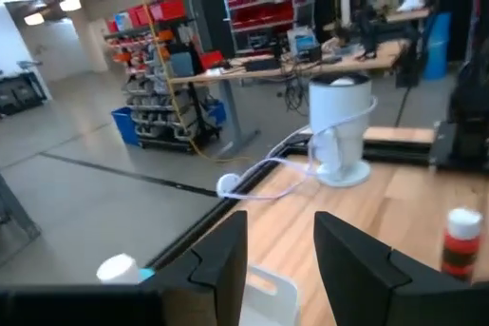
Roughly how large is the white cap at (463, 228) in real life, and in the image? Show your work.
Actual span ≈ 3.2 cm
Edges: (463, 240), (465, 208)
Span in the image = √((465 - 463)² + (240 - 208)²) = 32 px
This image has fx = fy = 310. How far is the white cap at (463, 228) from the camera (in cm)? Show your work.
Depth = focal length · actual span / span in the image = 310 · 3.2 / 32 = 31.0 cm
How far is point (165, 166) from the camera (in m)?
2.982
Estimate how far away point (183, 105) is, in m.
2.939
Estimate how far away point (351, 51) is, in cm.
198.4
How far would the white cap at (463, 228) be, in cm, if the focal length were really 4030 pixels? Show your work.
Depth = focal length · actual span / span in the image = 4030 · 3.2 / 32 = 403.0 cm
